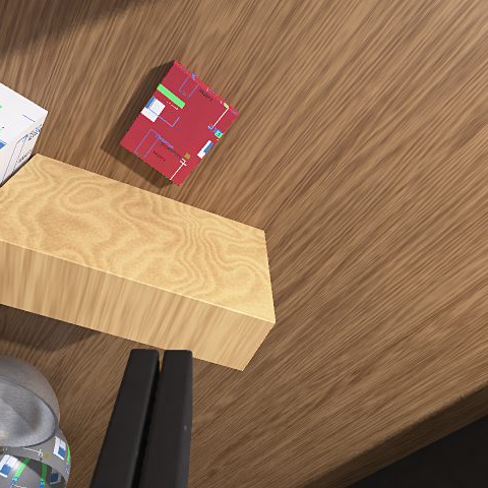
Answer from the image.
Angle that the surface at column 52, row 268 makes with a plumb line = 90 degrees
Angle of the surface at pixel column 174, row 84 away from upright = 90 degrees
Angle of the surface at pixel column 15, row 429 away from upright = 30 degrees
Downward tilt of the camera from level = 55 degrees
